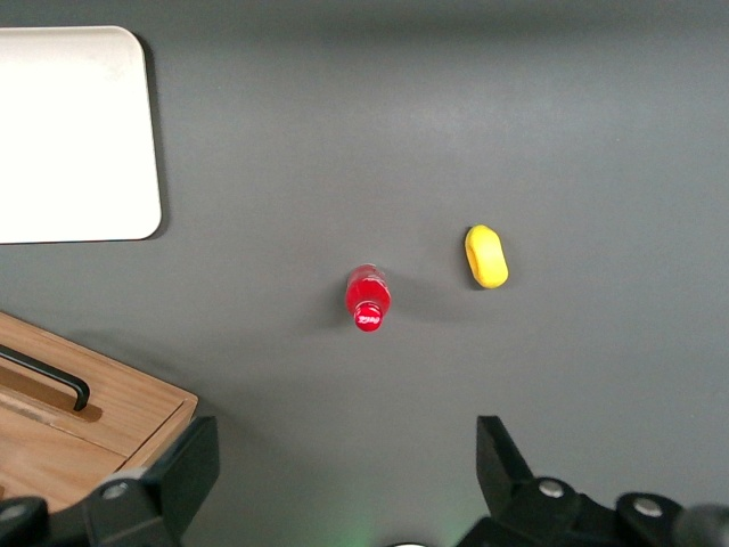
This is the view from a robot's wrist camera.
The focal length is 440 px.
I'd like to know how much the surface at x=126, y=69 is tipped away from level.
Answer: 0 deg
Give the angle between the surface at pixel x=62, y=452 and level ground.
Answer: 47 deg
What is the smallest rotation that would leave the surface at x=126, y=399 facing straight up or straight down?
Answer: 85 deg
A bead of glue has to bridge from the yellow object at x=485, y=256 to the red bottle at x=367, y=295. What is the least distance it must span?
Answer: 0.117 m
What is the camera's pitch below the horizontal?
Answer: 80 deg
